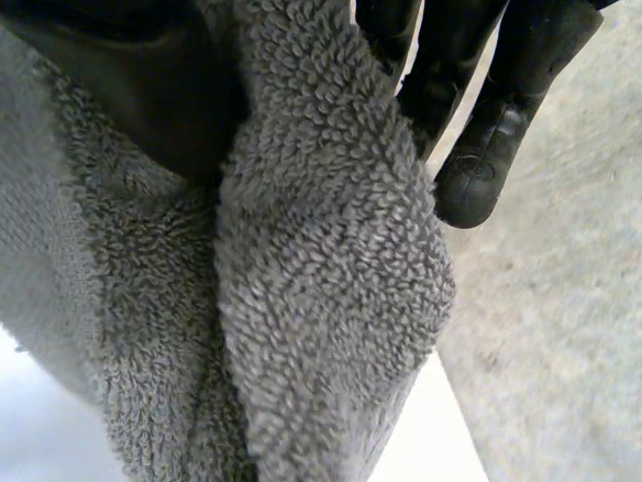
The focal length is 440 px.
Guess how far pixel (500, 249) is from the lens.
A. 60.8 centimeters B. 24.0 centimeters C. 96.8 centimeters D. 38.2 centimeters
A
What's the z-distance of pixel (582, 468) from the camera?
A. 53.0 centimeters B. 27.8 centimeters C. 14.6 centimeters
A
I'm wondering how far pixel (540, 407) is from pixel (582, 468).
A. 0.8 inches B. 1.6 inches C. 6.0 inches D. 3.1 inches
D
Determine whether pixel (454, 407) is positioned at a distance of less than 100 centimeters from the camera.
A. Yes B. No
A
